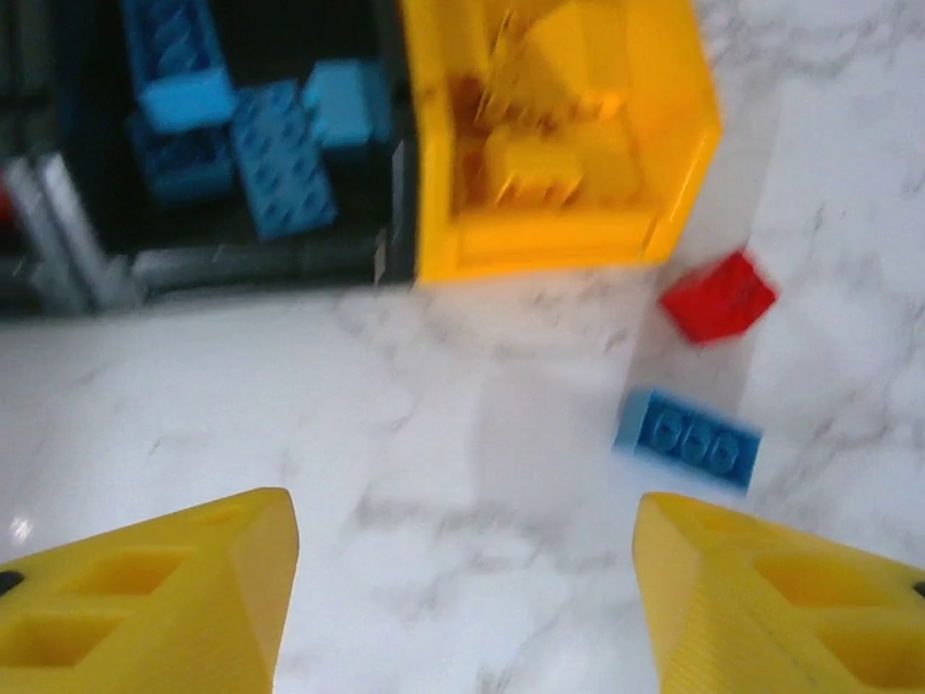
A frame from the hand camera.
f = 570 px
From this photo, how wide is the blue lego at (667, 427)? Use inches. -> 1.1 inches.
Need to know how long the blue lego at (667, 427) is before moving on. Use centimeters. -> 6.6 centimeters.
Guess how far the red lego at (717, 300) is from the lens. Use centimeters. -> 25.7 centimeters.
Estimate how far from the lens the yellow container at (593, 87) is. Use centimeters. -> 23.9 centimeters.
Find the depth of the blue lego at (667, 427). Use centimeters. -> 26.4 centimeters.
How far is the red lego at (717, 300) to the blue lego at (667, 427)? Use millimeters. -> 63 millimeters.
